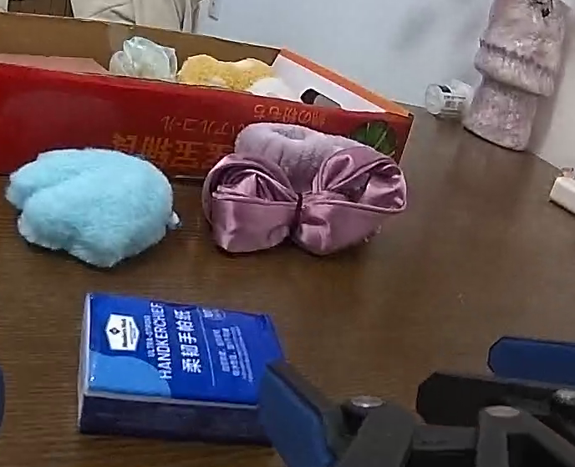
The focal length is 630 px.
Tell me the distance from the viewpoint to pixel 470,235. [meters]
Pixel 470,235 is at a depth of 0.493 meters.
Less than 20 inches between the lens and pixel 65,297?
Yes
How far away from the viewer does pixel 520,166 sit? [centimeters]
Along the camera's viewing axis, pixel 520,166 is 81.1 centimeters out.
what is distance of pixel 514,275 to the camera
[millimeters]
Pixel 514,275 lies at roughly 446 millimeters from the camera.
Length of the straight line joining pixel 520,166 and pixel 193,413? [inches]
The straight-line distance between pixel 520,166 and pixel 193,413 is 28.4 inches.
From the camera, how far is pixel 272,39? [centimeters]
Pixel 272,39 appears at a camera distance of 169.2 centimeters.
